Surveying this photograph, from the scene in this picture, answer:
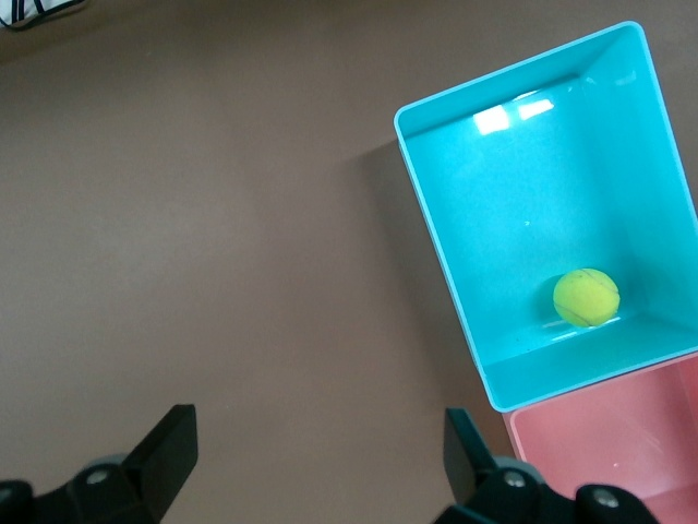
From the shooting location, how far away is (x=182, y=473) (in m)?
0.138

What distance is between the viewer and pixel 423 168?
50.4 centimetres

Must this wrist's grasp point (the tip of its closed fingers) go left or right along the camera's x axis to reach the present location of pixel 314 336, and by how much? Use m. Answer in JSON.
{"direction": "left", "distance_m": 0.036}

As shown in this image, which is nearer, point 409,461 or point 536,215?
point 536,215

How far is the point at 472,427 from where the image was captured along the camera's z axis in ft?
0.435

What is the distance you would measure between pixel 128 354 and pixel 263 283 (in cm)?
20.2

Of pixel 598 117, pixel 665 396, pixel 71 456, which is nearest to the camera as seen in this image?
pixel 598 117

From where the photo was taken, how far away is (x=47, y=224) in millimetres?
531

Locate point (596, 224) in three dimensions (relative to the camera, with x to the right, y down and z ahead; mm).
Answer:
(293, -48, 502)

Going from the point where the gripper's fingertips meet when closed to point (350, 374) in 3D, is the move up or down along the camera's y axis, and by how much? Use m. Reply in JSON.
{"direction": "down", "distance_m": 0.080}

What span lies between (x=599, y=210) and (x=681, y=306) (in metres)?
0.135

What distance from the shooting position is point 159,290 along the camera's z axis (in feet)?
1.749

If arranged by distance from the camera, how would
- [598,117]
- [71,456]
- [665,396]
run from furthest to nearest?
[71,456], [665,396], [598,117]

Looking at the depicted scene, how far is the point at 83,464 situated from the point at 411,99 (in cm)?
63.4

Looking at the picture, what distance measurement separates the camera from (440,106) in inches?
16.97

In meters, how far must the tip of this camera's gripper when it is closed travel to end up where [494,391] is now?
0.352

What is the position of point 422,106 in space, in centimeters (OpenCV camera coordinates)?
(6.9, -15.4, 41.2)

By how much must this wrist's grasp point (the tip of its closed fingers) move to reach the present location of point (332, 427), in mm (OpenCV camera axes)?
(-14, 150, 376)

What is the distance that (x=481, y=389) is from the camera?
52.7 centimetres

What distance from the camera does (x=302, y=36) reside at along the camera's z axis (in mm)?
497

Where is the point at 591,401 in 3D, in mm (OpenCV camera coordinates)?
(298, 171, 521)

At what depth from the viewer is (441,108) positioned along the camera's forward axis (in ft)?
1.433

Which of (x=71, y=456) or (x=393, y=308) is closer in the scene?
(x=393, y=308)

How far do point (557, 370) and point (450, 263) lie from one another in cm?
16.6

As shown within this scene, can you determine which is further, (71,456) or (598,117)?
(71,456)

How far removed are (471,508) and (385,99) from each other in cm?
47.7

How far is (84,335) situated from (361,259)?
373 millimetres
